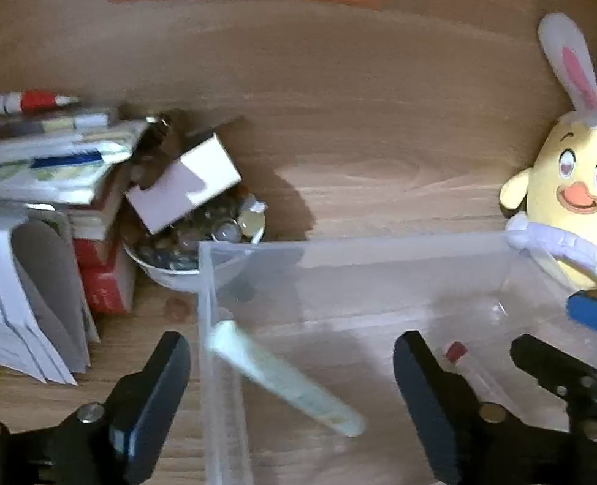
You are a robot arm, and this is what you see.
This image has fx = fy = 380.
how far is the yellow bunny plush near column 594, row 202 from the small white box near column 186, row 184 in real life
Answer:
0.343 m
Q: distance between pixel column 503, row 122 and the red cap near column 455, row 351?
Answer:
0.244 m
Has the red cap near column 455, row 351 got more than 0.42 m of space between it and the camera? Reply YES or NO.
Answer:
NO
